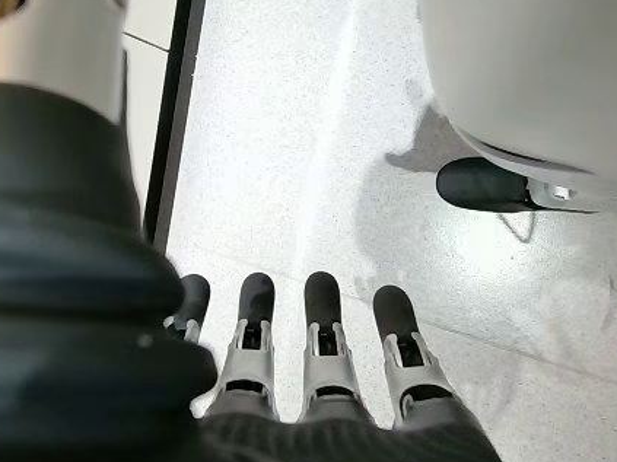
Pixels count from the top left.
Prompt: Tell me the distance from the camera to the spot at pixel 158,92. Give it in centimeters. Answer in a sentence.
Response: The spot at pixel 158,92 sits 66.3 cm from the camera.

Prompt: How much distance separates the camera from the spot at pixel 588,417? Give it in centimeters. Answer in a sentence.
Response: In this image, the depth of the spot at pixel 588,417 is roughly 62.7 cm.

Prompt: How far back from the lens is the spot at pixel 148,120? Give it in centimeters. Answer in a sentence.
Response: The distance between the lens and the spot at pixel 148,120 is 65.9 cm.

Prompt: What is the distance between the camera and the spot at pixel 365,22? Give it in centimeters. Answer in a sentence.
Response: By my estimate, the spot at pixel 365,22 is 65.8 cm from the camera.

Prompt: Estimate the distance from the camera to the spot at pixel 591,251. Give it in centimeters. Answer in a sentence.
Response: The distance between the lens and the spot at pixel 591,251 is 60.8 cm.

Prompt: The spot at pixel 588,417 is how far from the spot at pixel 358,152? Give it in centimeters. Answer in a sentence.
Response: The segment joining the spot at pixel 358,152 and the spot at pixel 588,417 has a length of 43.9 cm.

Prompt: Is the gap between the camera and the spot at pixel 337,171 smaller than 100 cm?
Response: yep

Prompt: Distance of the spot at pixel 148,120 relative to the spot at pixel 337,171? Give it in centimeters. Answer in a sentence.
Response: Going straight from the spot at pixel 337,171 to the spot at pixel 148,120 covers 29.3 cm.

